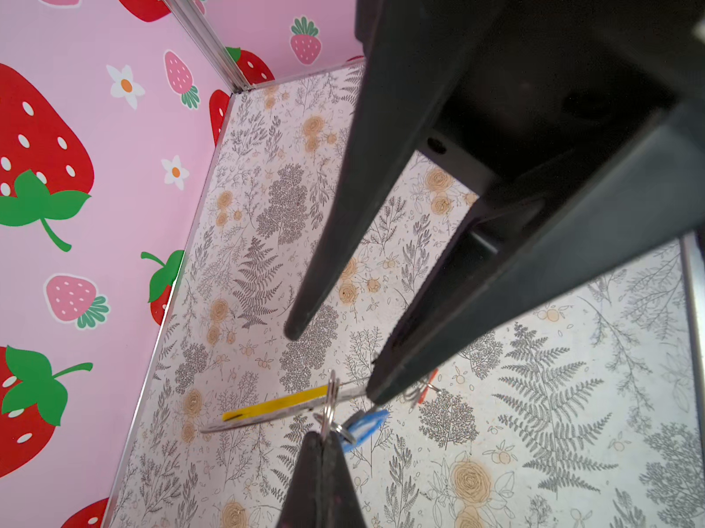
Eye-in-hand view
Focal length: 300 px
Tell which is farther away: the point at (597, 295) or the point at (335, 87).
point at (335, 87)
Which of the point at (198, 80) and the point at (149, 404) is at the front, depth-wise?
point at (149, 404)
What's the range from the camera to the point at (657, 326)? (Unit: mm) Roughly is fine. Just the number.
330
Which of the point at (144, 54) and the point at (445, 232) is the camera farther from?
point at (144, 54)
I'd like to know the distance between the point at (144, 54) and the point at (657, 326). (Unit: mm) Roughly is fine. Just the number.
821
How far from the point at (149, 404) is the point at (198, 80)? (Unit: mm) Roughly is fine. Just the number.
623
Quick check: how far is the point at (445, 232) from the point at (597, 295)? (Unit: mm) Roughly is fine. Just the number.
174
